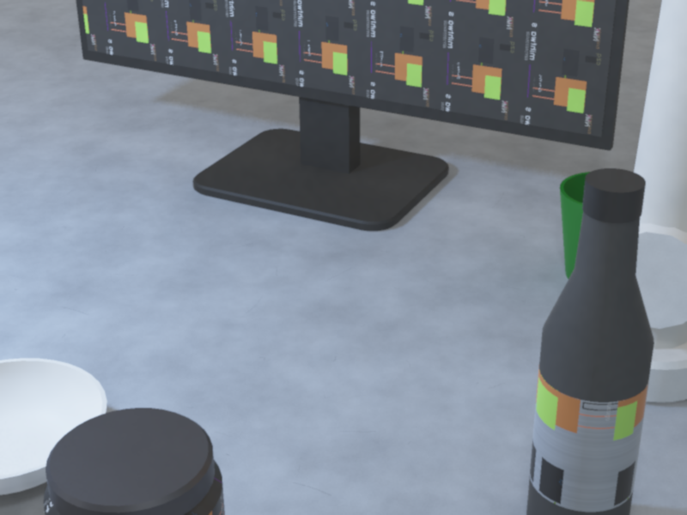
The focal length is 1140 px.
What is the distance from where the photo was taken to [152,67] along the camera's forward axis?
1173mm

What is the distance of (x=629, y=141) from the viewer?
48.13 inches

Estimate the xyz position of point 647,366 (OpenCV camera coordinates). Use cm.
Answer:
(16.3, 5.9, 60.9)

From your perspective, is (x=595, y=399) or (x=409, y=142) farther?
(x=409, y=142)

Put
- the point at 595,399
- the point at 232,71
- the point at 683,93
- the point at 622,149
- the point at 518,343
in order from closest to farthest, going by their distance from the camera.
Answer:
the point at 595,399 < the point at 683,93 < the point at 518,343 < the point at 232,71 < the point at 622,149

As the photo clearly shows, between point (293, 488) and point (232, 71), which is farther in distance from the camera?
point (232, 71)

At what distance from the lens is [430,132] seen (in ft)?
4.098

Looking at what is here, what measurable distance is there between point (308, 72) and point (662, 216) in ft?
1.451

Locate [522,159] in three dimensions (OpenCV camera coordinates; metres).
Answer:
(0.186, -0.102, 1.182)

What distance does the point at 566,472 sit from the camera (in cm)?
63.2

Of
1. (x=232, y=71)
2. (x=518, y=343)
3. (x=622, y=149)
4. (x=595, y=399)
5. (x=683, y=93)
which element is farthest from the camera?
(x=622, y=149)

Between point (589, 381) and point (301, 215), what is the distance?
50.3 cm

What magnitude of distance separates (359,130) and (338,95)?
0.187 feet

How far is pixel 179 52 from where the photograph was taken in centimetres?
114.9

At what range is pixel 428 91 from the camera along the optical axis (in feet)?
3.401

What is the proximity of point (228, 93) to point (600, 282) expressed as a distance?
2.781ft

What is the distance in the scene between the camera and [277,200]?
1075mm

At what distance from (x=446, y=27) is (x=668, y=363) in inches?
14.82

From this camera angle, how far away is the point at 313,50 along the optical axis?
1074 mm

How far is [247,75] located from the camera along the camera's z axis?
1122mm

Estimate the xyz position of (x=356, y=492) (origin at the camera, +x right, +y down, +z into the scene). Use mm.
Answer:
(8, 148, 718)

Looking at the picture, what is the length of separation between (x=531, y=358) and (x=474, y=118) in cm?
26.9

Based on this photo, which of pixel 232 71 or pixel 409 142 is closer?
pixel 232 71
